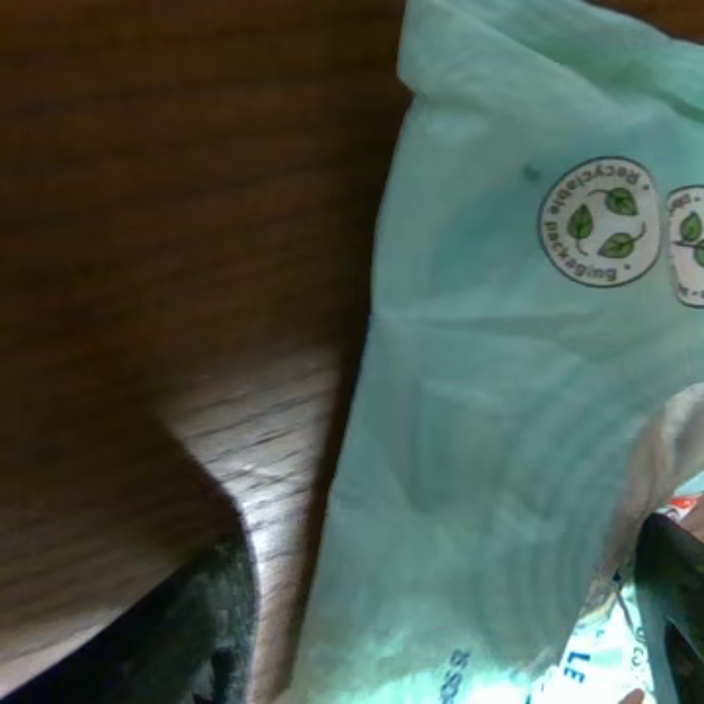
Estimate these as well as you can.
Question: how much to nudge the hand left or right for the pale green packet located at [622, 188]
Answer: Just about 22 millimeters to the right.

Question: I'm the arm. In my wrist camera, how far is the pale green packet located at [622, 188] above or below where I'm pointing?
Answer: The pale green packet located at [622, 188] is 58 millimeters up.

